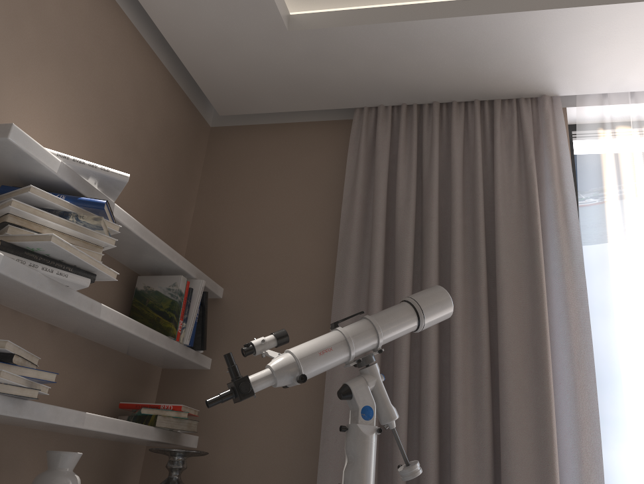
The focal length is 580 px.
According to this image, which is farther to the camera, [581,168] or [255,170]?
[255,170]

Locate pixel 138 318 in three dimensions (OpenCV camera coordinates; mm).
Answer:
(-709, 298, 2372)

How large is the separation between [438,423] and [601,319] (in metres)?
0.77

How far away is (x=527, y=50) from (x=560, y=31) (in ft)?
0.52

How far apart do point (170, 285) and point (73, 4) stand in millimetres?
1078

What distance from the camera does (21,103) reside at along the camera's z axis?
1951mm

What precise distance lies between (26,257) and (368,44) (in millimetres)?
1545

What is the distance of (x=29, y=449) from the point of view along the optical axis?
1.96 m

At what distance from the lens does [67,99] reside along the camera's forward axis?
2149 mm

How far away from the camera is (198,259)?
9.45 ft

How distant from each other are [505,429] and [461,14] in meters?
1.59

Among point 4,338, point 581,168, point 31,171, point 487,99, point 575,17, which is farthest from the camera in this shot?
point 487,99

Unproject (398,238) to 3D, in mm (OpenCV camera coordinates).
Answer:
(330, -14, 2501)

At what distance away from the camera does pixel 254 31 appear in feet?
8.15

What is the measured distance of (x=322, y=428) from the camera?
2.30m

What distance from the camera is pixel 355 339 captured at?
169 centimetres

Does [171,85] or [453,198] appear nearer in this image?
[453,198]

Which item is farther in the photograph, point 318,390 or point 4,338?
point 318,390

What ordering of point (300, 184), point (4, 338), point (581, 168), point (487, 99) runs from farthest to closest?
point (300, 184)
point (487, 99)
point (581, 168)
point (4, 338)

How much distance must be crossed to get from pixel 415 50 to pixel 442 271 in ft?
3.13

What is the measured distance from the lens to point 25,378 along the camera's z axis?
5.23 ft

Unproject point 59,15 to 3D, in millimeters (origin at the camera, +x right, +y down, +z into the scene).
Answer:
(-900, -782, 2118)

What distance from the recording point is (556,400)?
212 centimetres
